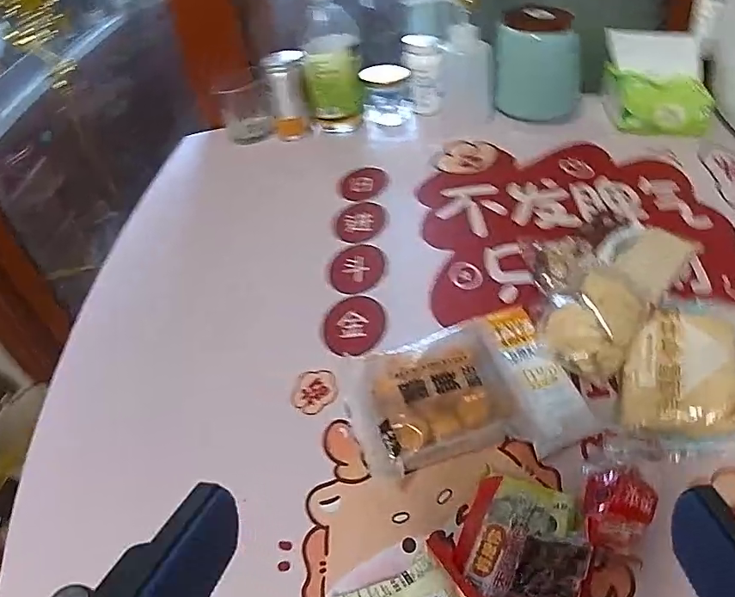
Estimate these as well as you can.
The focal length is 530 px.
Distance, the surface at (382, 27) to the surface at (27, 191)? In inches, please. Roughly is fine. 31 in
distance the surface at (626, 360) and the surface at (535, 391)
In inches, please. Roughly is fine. 3 in
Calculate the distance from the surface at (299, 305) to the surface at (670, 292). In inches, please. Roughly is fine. 13 in
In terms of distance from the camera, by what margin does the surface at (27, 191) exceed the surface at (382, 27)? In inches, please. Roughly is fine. 10 in
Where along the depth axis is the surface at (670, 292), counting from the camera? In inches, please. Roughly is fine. 16 in
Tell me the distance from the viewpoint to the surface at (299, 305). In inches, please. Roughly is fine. 18 in
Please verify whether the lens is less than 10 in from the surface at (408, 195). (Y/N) N
